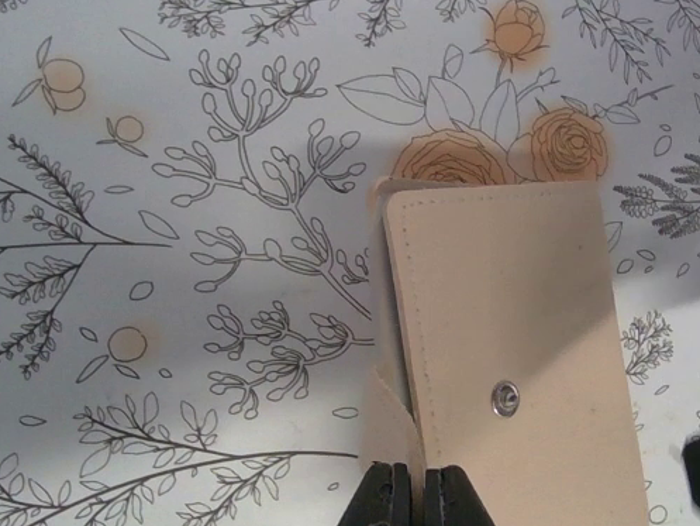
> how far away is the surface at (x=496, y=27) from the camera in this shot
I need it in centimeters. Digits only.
18.3
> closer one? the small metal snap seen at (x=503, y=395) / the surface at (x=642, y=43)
small metal snap seen at (x=503, y=395)
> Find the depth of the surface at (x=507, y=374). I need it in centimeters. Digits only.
14.6
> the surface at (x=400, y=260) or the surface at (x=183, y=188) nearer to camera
surface at (x=400, y=260)
